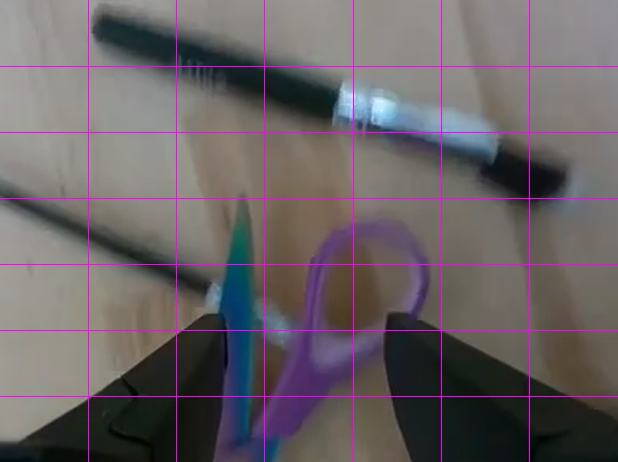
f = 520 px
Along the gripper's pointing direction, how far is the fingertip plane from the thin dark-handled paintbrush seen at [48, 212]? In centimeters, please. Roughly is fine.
5 centimeters

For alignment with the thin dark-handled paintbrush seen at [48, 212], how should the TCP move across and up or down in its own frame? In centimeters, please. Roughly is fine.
left 7 centimeters, up 1 centimeter

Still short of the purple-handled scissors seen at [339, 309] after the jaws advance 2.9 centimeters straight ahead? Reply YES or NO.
YES

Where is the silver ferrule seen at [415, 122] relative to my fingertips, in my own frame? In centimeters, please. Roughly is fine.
right 3 centimeters, up 4 centimeters, forward 5 centimeters

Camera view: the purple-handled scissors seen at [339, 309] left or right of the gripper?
right

